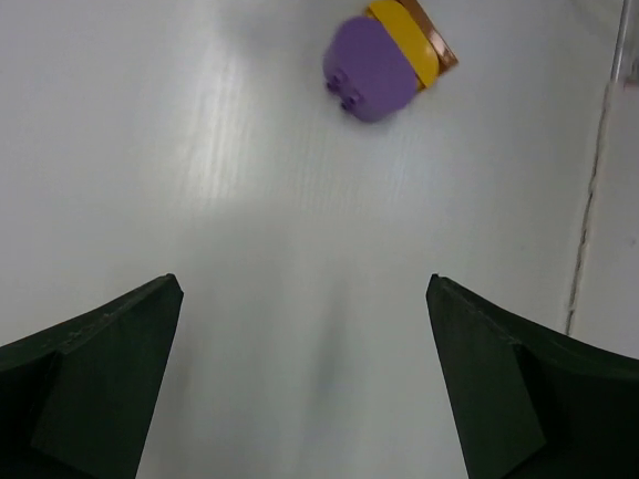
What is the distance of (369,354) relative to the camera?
0.993ft

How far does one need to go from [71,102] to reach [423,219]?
0.775 ft

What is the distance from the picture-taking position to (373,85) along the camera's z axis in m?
0.262

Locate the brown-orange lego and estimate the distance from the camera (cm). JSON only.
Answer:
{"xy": [434, 37], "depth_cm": 26.9}

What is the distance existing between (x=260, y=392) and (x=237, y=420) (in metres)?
0.024

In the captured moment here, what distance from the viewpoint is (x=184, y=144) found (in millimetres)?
269

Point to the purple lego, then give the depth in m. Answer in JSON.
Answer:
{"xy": [368, 70], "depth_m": 0.261}

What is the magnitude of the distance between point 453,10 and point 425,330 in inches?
9.02

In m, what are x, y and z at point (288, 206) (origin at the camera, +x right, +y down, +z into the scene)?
(-0.020, -0.022, 0.285)

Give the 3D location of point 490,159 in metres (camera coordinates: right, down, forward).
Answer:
(0.125, -0.059, 0.316)

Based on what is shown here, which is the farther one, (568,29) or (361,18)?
(568,29)

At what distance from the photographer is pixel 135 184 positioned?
264mm

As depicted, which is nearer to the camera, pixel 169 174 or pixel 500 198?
pixel 169 174

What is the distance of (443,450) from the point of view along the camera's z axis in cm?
31.9

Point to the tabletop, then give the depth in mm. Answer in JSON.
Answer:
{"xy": [595, 189], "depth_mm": 334}

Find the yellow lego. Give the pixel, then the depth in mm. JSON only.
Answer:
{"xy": [408, 37], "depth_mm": 265}

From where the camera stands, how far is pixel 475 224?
12.43 inches

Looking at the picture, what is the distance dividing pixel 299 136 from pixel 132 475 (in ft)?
0.710

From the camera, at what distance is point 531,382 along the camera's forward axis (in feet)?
0.258

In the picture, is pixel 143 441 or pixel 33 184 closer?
pixel 143 441

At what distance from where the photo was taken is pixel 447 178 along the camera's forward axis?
1.013 feet
